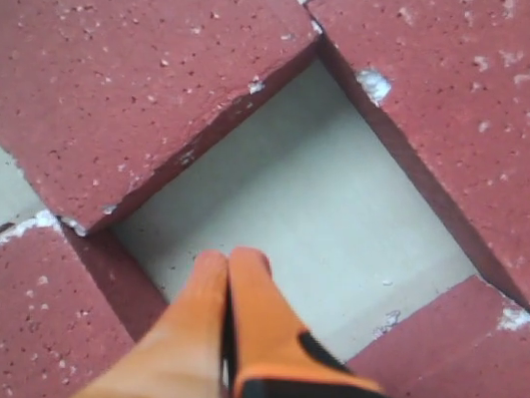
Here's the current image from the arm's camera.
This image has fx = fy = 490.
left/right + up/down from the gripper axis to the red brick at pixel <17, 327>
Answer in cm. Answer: Left by 8.0 centimeters, then down by 5.4 centimeters.
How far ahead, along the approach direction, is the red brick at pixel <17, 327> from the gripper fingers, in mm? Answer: ~52 millimeters.
